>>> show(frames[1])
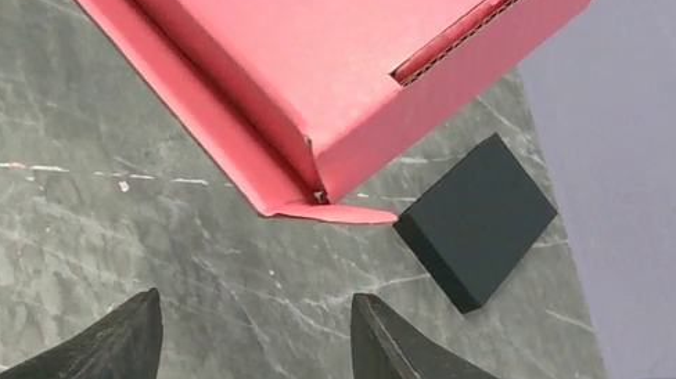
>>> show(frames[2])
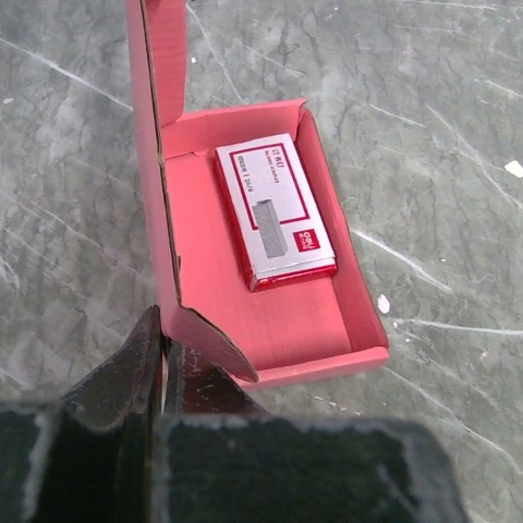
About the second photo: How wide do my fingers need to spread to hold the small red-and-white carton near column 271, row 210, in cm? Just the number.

3.9

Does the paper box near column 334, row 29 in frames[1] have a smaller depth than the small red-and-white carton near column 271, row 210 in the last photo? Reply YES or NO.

YES

